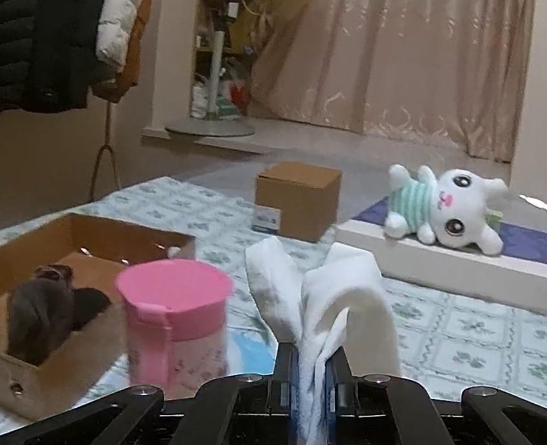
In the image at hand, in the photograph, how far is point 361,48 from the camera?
2271 mm

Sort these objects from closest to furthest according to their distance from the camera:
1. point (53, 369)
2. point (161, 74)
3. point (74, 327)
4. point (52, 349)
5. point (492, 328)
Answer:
1. point (53, 369)
2. point (52, 349)
3. point (74, 327)
4. point (492, 328)
5. point (161, 74)

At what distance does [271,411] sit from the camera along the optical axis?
9.1 centimetres

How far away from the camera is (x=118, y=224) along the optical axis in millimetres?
668

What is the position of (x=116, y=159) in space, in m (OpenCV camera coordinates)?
(-0.676, -0.271, 2.009)

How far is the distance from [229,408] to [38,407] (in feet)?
1.150

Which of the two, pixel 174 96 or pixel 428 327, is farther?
pixel 174 96

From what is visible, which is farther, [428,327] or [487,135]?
[487,135]

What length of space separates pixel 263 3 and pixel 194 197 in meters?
1.304

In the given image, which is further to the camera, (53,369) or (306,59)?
(306,59)

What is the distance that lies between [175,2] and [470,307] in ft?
6.068

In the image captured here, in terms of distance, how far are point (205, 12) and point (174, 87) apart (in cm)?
40.2

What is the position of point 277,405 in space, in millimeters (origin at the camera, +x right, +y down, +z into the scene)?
(1, 36, 92)

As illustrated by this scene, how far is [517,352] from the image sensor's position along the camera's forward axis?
52.1 centimetres

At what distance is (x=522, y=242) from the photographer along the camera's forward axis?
2.458 feet

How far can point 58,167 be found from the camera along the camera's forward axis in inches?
70.58

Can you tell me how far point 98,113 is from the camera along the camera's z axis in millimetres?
1859

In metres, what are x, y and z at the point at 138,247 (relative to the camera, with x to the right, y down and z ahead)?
(-0.192, 0.034, 0.670)

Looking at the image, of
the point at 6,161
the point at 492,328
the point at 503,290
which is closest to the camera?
the point at 492,328

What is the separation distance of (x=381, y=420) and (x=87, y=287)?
1.814 feet

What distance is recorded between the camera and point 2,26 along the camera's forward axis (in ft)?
3.331

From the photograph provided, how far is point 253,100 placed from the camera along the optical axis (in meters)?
2.598

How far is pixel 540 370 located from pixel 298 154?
1186 millimetres
